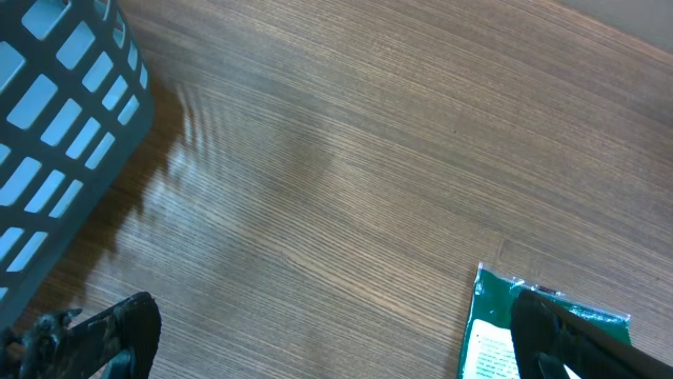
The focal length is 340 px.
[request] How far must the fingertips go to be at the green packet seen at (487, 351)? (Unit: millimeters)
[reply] 219 millimeters.
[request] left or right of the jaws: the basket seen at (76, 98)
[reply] Left.
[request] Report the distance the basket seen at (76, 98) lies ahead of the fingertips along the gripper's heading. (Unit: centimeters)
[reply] 12 centimeters.
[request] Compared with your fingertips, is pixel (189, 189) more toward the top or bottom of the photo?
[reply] Top.
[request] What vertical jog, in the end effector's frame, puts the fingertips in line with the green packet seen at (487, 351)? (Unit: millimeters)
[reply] 152 millimeters down.
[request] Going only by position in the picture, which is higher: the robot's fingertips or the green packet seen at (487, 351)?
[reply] The robot's fingertips.
